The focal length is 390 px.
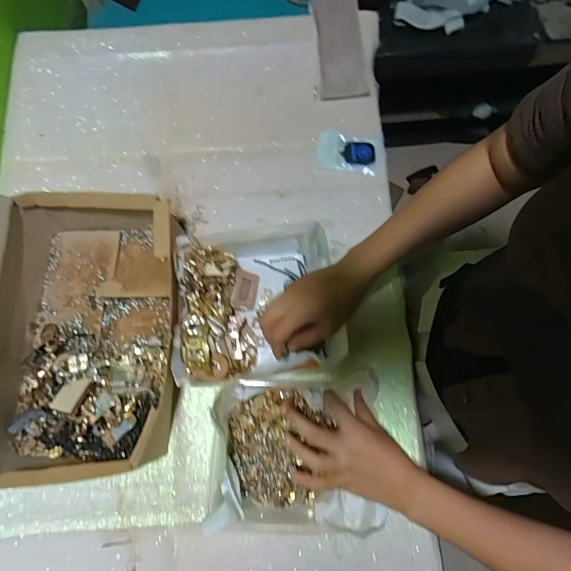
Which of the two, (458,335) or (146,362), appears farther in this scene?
(146,362)

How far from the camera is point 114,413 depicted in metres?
0.476

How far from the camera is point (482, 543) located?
355 mm

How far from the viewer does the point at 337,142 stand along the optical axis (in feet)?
2.020

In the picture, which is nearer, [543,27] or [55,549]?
[55,549]

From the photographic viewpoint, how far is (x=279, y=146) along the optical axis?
628mm

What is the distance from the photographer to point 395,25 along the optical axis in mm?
791

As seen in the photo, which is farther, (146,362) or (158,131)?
(158,131)

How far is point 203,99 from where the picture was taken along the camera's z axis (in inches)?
25.29

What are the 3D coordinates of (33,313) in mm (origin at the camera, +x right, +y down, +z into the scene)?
(-355, 39, 554)

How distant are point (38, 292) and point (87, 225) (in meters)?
0.120

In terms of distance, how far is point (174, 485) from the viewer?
0.514m

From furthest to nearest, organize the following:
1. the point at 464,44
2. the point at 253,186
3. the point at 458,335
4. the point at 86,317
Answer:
1. the point at 464,44
2. the point at 253,186
3. the point at 86,317
4. the point at 458,335

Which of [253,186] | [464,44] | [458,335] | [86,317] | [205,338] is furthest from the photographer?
[464,44]

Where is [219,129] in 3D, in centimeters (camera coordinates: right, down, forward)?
(-10.7, -25.3, 63.3)

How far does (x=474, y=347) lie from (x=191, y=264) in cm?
33.8

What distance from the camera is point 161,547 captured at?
49.1 centimetres

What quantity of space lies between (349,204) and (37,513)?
1.945ft

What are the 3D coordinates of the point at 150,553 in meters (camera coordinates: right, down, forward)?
(-0.168, 0.335, 0.490)

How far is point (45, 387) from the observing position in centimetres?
50.4

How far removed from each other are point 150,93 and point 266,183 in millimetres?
248

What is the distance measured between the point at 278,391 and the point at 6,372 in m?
0.348

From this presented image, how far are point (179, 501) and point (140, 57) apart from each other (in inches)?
26.87
